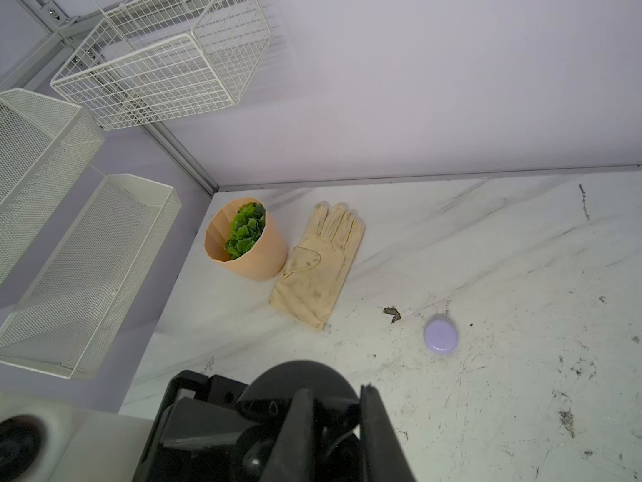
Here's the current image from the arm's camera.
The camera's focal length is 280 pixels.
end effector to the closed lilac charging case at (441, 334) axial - 27.5 centimetres
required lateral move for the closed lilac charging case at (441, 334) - Right
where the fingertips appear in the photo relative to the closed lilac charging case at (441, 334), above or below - Below
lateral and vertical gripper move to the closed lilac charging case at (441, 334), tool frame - 17.6 centimetres right and 23.7 centimetres down
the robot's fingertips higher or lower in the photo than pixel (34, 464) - Higher
